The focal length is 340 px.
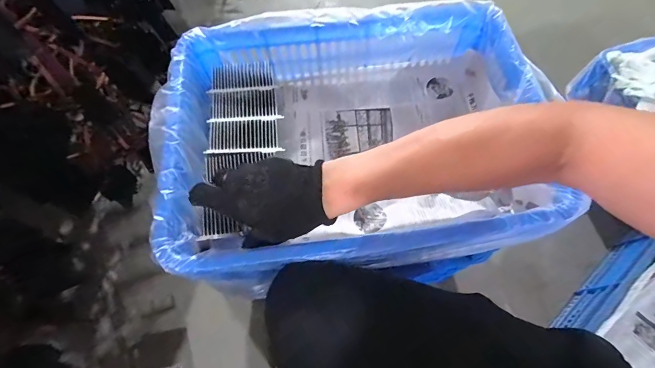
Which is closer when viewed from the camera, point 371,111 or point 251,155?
point 251,155

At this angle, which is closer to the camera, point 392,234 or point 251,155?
point 392,234

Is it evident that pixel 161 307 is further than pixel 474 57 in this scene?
Yes

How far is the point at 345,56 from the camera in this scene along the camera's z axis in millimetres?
546

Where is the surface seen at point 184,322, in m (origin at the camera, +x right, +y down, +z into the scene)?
(-0.339, 0.330, 0.830)

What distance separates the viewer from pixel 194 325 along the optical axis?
84.7cm

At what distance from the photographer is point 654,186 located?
0.223 m

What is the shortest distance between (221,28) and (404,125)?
1.041ft

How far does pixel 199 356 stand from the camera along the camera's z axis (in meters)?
0.814

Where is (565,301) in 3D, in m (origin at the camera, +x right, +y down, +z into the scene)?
(0.603, 0.297, 0.820)

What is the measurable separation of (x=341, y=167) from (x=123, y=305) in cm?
79.3

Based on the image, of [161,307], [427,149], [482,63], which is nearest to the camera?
[427,149]

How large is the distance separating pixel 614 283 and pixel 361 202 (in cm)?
70.6

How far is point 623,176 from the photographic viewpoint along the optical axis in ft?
0.784

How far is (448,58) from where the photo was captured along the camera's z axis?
570 millimetres

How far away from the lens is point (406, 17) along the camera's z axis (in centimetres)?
48.8

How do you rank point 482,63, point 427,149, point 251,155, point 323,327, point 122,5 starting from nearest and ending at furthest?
point 427,149, point 323,327, point 251,155, point 482,63, point 122,5

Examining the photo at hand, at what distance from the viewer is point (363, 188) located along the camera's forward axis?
313 millimetres

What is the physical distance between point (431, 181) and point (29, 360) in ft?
2.827

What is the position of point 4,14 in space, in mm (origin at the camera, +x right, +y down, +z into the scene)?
(-576, -305, 636)

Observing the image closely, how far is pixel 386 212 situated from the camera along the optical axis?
0.497 metres

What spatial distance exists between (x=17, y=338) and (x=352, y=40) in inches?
33.54

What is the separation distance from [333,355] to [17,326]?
0.699 m
